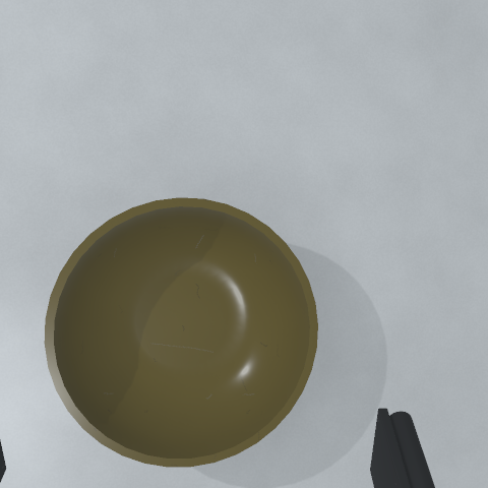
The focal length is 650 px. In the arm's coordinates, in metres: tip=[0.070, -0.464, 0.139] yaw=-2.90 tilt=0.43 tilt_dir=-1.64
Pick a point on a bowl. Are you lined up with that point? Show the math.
Bowl: pixel (181, 332)
Spot straight below the gripper: (169, 324)
Offset right in the image ≈ 0.004 m
Offset up in the image ≈ -0.003 m
Image right, in the arm's axes = (cos(yaw), sin(yaw)) = (cos(-2.90), sin(-2.90)) = (-0.971, -0.239)
Image up, in the arm's axes = (-sin(yaw), cos(yaw)) = (0.239, -0.971)
Move = offset right × image right + offset up × image up = 0.004 × (-0.971, -0.239) + (-0.003) × (0.239, -0.971) = (-0.005, 0.002) m
New position = tip + move = (0.070, -0.464) + (-0.005, 0.002) = (0.065, -0.462) m
Length of the move = √((-0.005)² + 0.002²) = 0.005 m
Lined up (within 0.02 m)? 0.005 < 0.02, so yes
